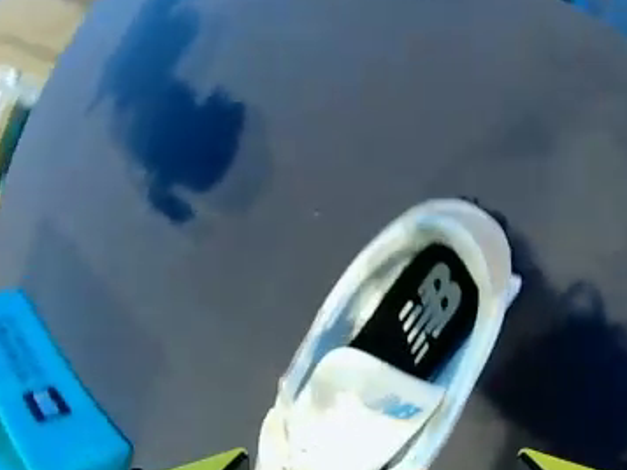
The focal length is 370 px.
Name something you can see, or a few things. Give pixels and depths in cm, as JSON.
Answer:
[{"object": "sneaker", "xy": [381, 386], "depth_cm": 15.7}]

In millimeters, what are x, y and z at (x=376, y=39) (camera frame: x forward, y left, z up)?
(310, -48, 185)

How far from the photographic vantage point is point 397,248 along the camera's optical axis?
18.8 centimetres

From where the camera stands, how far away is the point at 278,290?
30.3cm

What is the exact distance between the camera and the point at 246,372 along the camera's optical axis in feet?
1.00

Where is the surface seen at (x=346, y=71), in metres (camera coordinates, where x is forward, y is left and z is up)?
(0.314, -0.023, 0.150)

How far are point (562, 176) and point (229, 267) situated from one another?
28.4 centimetres

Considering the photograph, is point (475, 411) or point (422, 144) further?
point (422, 144)

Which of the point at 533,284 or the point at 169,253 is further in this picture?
the point at 169,253

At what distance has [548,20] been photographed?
0.832ft

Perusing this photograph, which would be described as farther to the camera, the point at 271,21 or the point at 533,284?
the point at 271,21

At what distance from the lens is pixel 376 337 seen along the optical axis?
0.22 metres

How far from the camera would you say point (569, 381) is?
20.5 cm

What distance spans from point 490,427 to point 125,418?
0.39m

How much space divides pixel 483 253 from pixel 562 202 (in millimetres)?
143

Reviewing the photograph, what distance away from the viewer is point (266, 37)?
14.12 inches

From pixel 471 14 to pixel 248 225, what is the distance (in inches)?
11.05

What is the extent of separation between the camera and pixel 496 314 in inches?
6.25
